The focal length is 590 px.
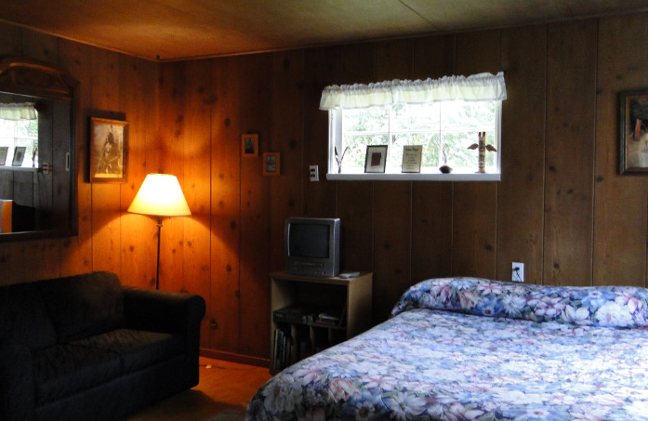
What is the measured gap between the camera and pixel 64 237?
4022mm

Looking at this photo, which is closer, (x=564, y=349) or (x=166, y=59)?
(x=564, y=349)

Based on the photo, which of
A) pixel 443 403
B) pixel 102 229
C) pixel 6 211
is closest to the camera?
pixel 443 403

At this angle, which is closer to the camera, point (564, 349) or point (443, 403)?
point (443, 403)

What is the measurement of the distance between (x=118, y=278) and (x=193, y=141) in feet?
3.96

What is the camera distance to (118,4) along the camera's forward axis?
3.25 m

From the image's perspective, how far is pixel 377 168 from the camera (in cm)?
402

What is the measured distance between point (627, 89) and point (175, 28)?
2718 millimetres

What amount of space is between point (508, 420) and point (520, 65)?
2386 mm

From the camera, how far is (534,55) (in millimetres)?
3528

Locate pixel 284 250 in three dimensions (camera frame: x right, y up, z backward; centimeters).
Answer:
(-29, -29, -436)

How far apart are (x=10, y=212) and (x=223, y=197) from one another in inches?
58.4

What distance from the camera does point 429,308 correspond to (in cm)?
342

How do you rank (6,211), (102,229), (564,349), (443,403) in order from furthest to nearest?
(102,229), (6,211), (564,349), (443,403)

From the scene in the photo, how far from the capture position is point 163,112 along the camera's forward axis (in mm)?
4810

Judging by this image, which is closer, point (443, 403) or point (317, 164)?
point (443, 403)

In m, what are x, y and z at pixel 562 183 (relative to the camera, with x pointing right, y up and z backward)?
(1.40, 0.16, -3.47)

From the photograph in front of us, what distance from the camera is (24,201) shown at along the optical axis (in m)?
3.72

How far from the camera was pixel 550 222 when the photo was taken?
3503mm

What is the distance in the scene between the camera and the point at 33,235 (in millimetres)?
3783

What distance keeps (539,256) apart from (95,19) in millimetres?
3021

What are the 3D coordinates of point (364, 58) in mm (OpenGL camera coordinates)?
(279, 1041, -4037)

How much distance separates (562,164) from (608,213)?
0.37 metres
